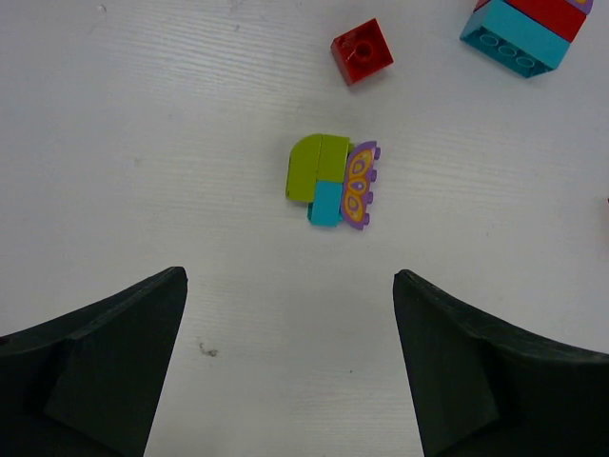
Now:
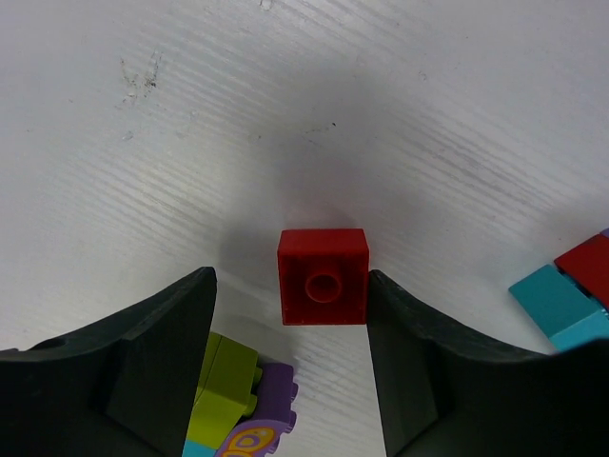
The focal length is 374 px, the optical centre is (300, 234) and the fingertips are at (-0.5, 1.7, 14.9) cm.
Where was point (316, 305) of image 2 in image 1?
[364, 63]
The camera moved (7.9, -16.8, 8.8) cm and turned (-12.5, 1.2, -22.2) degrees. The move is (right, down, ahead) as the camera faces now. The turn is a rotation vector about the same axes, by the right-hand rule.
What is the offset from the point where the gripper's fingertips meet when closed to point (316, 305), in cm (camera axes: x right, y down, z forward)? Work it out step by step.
Match in image 1: (364, 63)
Lens distortion: small
With the camera's turn undone = (364, 63) rotated by (12.5, -1.2, 22.2) degrees = (448, -2)
Disparity in y = -2 - 305 = -307 px
Pixels from centre = -2 - 234 = -236 px
Depth = (focal length * move down - pixels from centre * move ahead) / disparity = (374 * (-16.8) - (-236) * 8.8) / (-307) = (-6283.2 - (-2076.8)) / (-307) = -4206.4 / (-307) = 13.7 cm
Right of the camera = (x - centre x) * depth / focal length = (316 - 300) * 13.7 / 374 = 0.6 cm
Down from the camera = (y - centre y) * depth / focal length = (305 - 234) * 13.7 / 374 = 2.6 cm
Offset = (right, down, depth) - fingertips = (0.6, 2.6, 13.7) - (-0.5, 1.7, 14.9) = (1.1, 0.9, -1.2) cm
Between the fingers? yes
